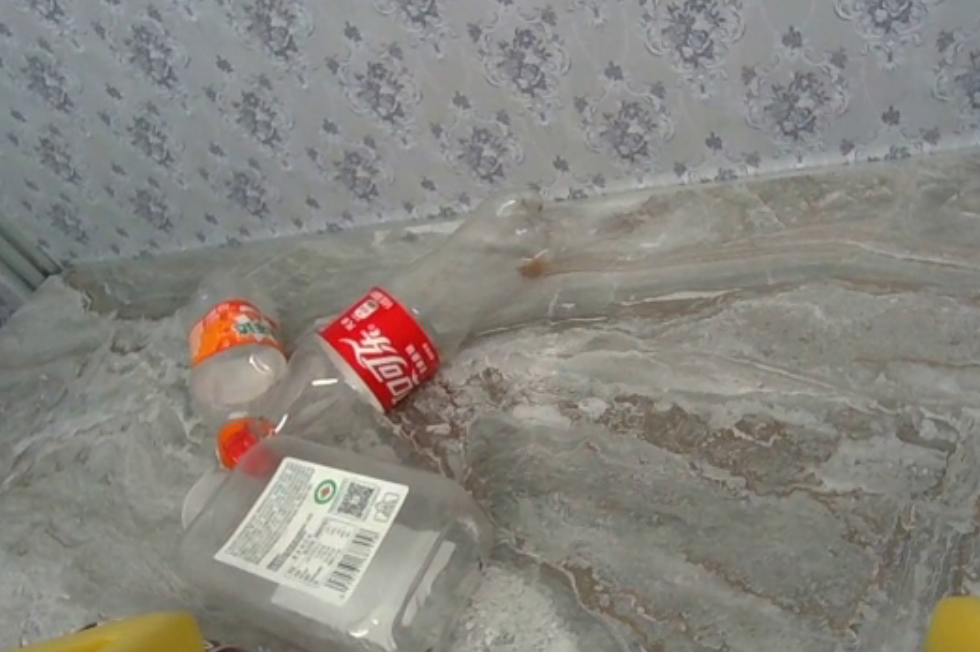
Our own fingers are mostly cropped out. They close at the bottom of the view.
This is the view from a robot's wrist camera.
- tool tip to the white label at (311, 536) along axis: 20.3 cm.
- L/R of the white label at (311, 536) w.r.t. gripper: Left.
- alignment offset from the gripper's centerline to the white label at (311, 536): Left: 11.4 cm, down: 14.5 cm.
